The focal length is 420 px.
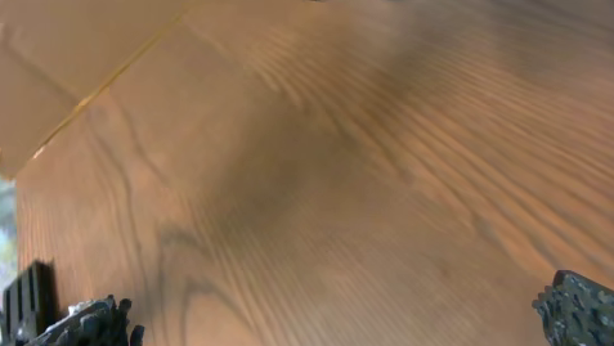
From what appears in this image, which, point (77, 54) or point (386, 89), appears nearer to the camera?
point (386, 89)

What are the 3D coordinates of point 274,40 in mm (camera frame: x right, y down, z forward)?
(-46, -192, 607)

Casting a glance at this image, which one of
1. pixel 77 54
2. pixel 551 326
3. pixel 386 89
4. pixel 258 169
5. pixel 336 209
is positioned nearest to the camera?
pixel 551 326

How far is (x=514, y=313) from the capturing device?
10.14 inches

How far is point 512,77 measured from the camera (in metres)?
0.356

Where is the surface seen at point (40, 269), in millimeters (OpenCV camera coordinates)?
(-353, 128, 563)

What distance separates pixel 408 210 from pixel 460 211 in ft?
0.137

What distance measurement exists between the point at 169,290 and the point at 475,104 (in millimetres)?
348

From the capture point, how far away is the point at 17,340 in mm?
481

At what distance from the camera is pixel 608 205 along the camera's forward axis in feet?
0.860

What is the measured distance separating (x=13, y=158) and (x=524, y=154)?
2.987 feet

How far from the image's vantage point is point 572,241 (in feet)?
0.861

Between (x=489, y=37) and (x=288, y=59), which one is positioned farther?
(x=288, y=59)

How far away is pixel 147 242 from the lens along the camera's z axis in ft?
1.626

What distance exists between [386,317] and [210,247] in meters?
0.210

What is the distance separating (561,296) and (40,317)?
0.563 meters

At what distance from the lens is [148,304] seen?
17.16 inches

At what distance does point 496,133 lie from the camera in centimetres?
33.5

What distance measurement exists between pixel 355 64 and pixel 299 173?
0.149 meters

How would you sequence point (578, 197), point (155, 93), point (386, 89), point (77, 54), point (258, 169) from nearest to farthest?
point (578, 197), point (386, 89), point (258, 169), point (155, 93), point (77, 54)

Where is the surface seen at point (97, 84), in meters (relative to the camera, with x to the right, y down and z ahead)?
(-0.418, -0.177, 0.843)

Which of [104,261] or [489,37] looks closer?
[489,37]

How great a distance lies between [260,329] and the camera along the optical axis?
0.349m
